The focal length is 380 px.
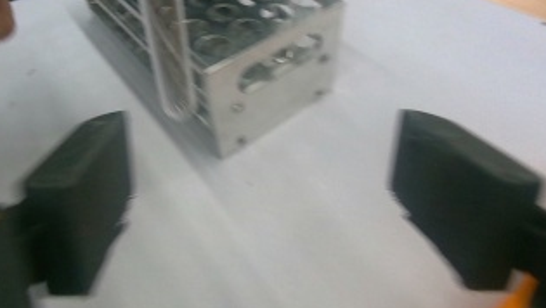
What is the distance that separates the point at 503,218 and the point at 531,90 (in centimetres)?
25.7

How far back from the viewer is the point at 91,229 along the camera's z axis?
73 mm

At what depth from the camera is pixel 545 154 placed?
9.72 inches

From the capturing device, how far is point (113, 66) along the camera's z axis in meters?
0.31

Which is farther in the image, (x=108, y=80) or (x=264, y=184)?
(x=108, y=80)

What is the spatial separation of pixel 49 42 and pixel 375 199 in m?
0.33

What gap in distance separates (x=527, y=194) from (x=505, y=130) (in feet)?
0.71

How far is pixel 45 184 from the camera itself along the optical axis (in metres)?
0.07

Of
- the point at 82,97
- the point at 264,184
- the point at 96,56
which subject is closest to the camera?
the point at 264,184

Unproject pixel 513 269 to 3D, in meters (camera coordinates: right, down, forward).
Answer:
(0.046, 0.022, 0.078)

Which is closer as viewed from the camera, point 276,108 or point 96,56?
point 276,108

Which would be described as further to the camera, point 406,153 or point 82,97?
point 82,97

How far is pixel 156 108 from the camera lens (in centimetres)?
28.0

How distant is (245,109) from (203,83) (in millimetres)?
38

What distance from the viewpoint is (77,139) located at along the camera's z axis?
8.2 centimetres

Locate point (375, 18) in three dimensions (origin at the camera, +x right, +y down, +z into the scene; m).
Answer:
(0.091, -0.123, 0.345)

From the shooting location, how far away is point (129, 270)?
0.20 metres

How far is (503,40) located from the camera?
318mm

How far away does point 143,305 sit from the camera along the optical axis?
19.1 cm

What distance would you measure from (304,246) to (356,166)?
0.06 m

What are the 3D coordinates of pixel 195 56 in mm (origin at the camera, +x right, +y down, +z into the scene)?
(-43, -54, 201)

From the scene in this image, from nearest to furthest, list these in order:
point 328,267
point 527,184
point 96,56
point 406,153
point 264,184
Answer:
point 527,184 → point 406,153 → point 328,267 → point 264,184 → point 96,56
